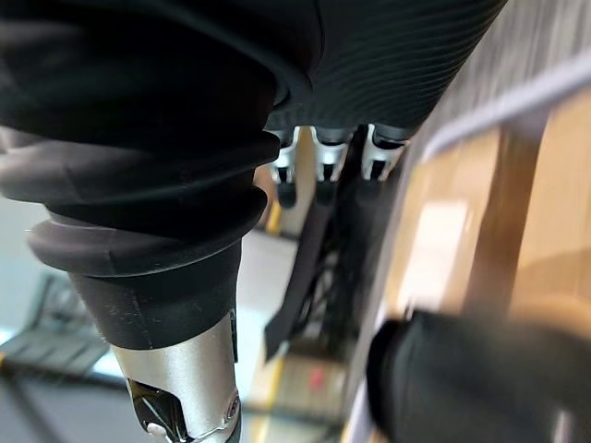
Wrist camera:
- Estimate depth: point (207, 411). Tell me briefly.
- I'd estimate 3.4 in.
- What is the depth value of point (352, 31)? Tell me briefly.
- I'd say 2.3 in.
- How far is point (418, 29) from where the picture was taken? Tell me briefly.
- It's about 2.3 in away.
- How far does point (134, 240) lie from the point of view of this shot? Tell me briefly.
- The camera is 2.3 in from point (134, 240).
